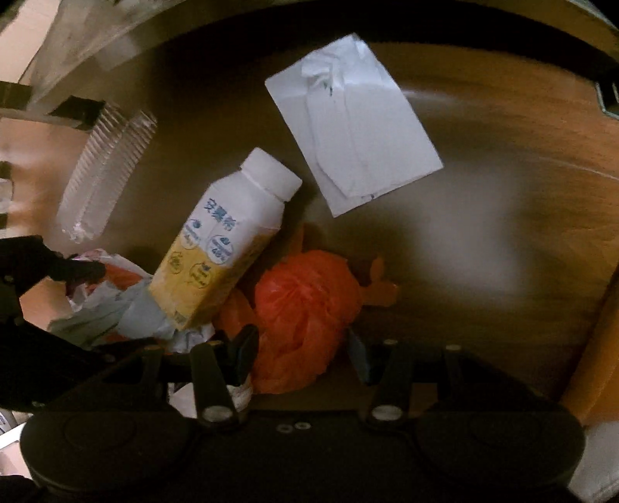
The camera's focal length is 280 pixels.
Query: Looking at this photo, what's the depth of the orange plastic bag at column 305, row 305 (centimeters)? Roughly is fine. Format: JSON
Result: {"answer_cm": 16}
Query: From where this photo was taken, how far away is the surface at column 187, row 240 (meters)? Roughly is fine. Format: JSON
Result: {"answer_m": 0.17}
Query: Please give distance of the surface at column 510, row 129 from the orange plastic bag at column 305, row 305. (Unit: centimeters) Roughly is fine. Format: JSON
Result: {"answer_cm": 18}
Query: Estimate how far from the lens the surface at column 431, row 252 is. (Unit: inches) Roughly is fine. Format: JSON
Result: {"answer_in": 7}
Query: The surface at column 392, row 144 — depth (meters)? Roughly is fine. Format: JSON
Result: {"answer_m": 0.17}
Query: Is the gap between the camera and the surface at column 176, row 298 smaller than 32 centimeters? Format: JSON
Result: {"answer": true}
